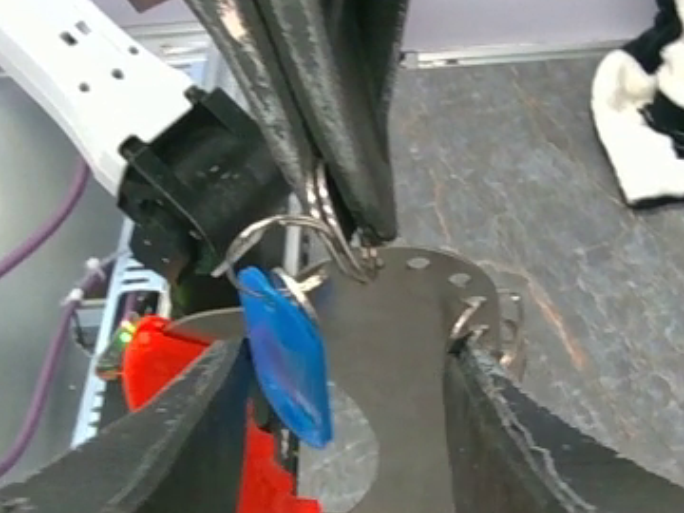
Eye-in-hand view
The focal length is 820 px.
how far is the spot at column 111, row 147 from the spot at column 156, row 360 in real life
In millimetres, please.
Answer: 265mm
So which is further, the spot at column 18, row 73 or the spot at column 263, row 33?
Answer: the spot at column 18, row 73
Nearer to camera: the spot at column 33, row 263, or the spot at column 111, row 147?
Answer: the spot at column 111, row 147
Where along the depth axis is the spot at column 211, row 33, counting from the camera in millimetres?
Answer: 141mm
